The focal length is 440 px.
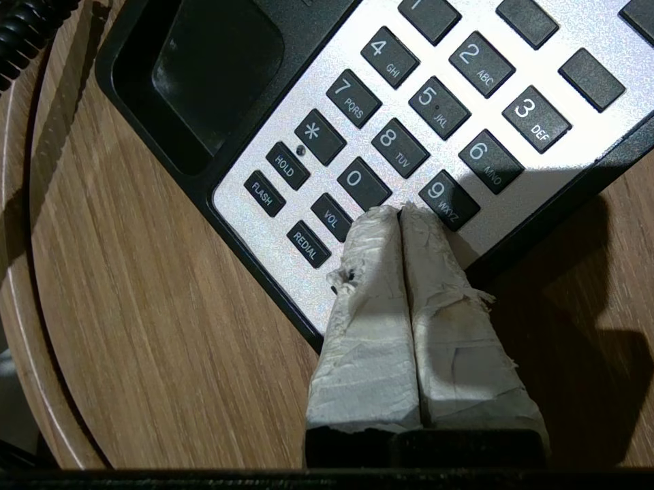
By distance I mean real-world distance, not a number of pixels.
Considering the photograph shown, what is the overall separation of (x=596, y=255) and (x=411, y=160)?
7.4cm

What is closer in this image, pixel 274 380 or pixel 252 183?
pixel 252 183

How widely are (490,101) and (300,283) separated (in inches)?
3.17

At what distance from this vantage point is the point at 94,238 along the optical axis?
0.730ft

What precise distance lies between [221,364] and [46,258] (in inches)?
4.48

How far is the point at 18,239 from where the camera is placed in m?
0.241

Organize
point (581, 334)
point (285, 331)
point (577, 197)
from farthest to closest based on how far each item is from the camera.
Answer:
point (285, 331) > point (581, 334) > point (577, 197)

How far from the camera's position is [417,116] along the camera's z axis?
12.3 centimetres

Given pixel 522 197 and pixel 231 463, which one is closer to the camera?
pixel 522 197

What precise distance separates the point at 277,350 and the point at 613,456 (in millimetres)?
132

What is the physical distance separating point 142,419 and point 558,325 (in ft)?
0.648

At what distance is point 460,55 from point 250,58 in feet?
0.246

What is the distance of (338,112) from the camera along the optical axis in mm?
133

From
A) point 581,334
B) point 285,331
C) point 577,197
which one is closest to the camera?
point 577,197

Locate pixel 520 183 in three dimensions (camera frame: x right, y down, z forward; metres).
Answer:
(0.052, -0.017, 0.114)

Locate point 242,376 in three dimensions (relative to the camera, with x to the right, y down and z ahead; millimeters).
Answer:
(-37, 58, 196)

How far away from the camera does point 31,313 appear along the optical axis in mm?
240

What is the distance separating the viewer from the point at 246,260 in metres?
0.155

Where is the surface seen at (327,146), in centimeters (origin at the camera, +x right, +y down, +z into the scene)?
(0.0, -3.0, 13.4)

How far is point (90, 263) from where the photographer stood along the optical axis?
22.5 centimetres

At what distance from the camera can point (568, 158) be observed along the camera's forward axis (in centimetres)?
10.8

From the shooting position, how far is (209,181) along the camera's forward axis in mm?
157
